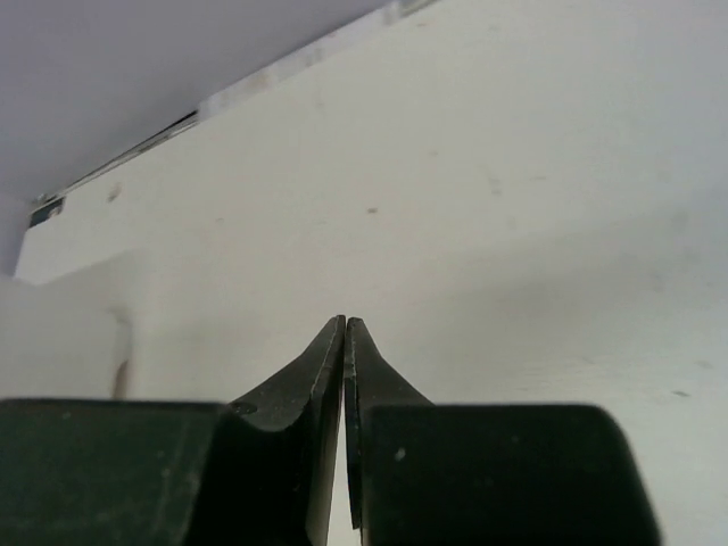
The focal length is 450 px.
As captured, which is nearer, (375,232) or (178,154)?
(375,232)

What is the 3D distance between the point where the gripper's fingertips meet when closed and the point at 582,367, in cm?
20.1

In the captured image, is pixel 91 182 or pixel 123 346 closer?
pixel 123 346

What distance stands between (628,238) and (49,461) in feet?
1.078

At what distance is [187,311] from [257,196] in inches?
5.95

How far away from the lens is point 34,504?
30mm

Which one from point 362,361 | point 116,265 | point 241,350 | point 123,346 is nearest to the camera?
point 362,361

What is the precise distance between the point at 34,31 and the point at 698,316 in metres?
0.710

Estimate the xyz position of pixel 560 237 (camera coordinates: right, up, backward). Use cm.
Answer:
(13.9, 3.0, -31.5)

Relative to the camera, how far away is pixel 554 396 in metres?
0.285

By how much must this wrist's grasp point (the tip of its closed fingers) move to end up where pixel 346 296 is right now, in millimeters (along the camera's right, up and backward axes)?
(-10, 2, -244)

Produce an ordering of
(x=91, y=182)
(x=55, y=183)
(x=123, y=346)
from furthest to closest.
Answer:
(x=55, y=183) → (x=91, y=182) → (x=123, y=346)

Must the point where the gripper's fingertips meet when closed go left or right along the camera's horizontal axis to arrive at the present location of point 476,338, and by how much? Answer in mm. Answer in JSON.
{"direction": "right", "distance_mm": 87}

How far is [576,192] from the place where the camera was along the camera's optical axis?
31.9cm

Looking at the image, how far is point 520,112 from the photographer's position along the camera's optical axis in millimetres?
361

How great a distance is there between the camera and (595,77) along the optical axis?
0.337 m

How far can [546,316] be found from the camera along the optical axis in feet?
0.994

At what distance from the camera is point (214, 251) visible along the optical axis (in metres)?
0.506

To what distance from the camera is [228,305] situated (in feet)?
1.530

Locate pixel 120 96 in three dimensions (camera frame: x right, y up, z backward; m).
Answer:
(-0.343, 0.258, -0.618)

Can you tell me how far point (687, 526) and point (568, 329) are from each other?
4.73 inches

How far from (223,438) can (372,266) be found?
0.354 metres

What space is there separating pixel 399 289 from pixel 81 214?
1.968ft

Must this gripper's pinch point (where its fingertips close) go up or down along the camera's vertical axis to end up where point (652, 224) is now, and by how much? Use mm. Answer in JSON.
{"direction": "up", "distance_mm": 52}

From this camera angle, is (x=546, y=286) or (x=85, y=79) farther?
(x=85, y=79)

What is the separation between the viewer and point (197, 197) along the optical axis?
21.86 inches

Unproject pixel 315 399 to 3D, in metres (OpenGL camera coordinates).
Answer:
(-0.009, -0.022, -0.081)
